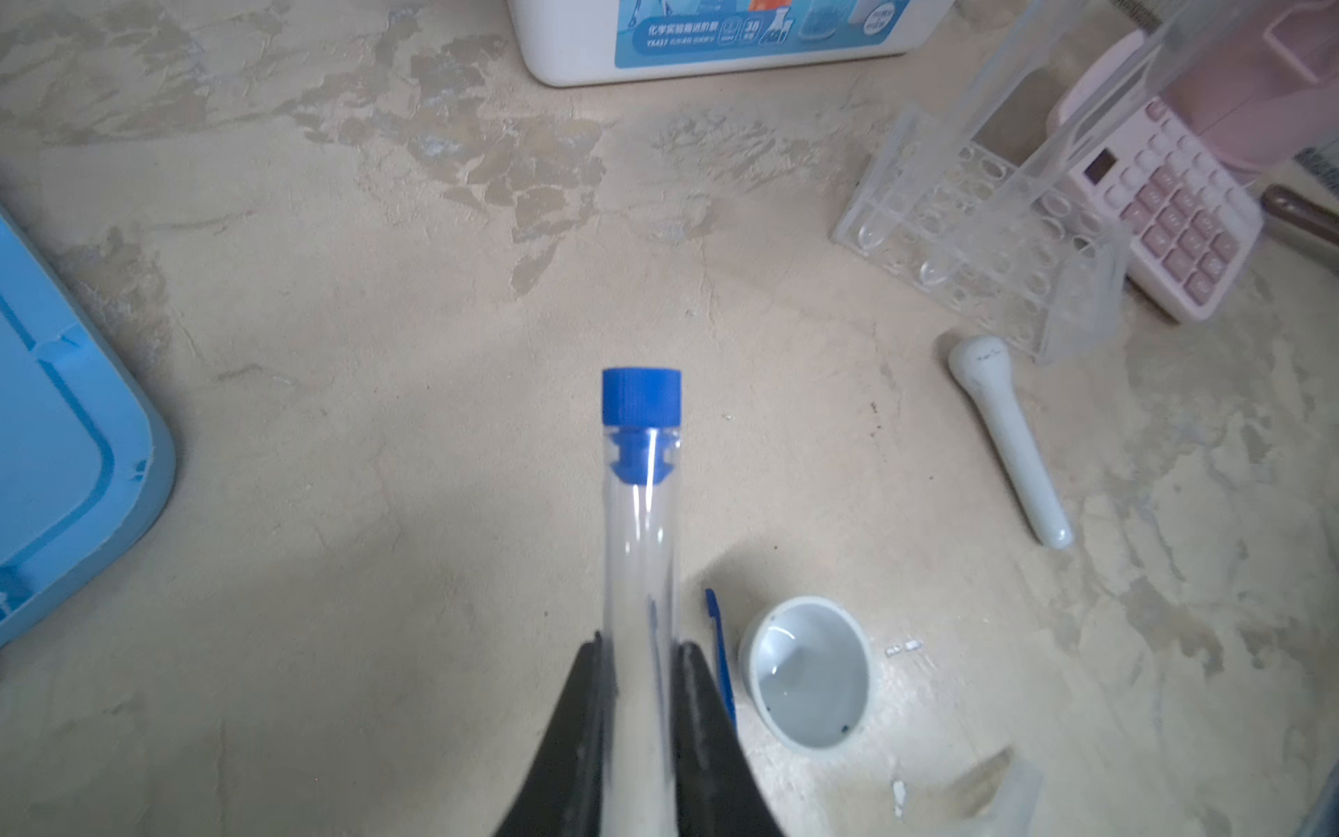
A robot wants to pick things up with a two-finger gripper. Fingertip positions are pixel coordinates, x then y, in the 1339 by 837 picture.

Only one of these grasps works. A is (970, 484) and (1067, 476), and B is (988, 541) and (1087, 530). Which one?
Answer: A

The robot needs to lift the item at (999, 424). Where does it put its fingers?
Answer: [[942, 429], [1045, 417]]

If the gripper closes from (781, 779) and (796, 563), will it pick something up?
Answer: Yes

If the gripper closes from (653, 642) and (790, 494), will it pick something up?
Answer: No

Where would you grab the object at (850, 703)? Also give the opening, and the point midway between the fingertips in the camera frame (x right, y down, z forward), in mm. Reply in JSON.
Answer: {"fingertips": [[762, 767], [796, 568]], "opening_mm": 67, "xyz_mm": [53, 94, 182]}

